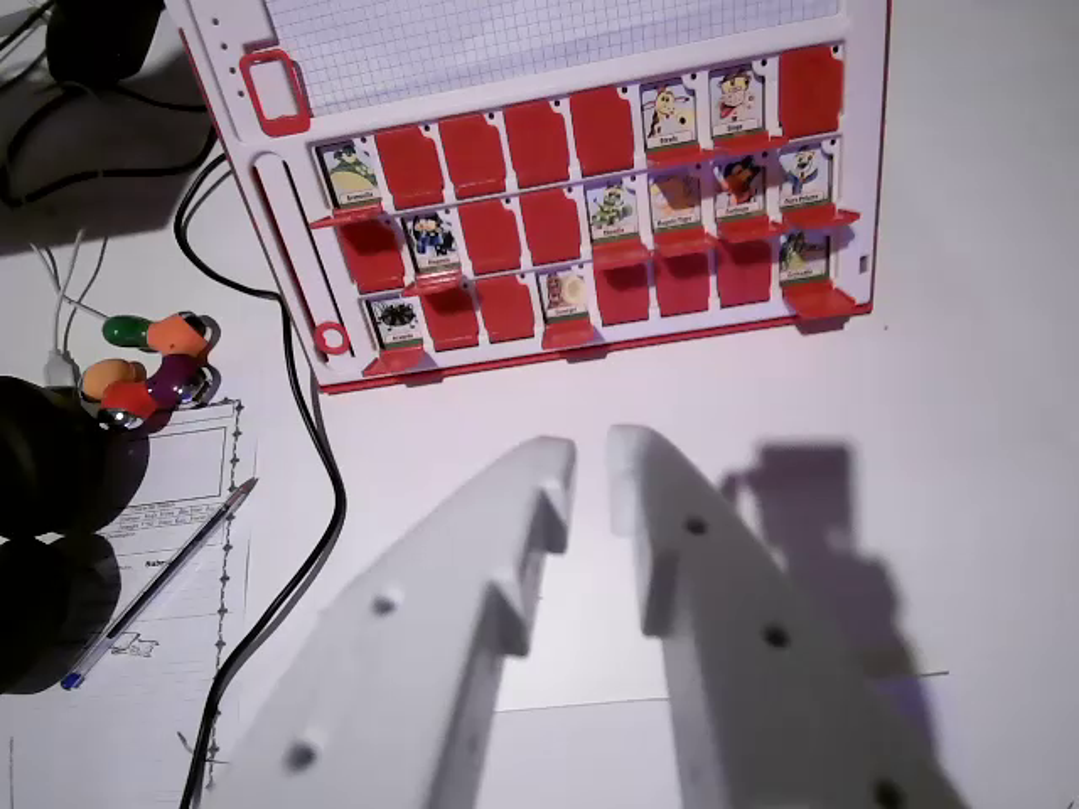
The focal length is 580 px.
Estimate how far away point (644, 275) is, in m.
0.302
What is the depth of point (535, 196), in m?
0.286
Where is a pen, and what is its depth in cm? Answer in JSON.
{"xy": [208, 530], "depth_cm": 32.7}
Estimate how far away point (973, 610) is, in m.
0.264
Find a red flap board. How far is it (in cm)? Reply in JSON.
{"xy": [533, 125], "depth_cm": 27.3}
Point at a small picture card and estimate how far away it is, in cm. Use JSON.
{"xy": [668, 105], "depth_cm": 27.3}
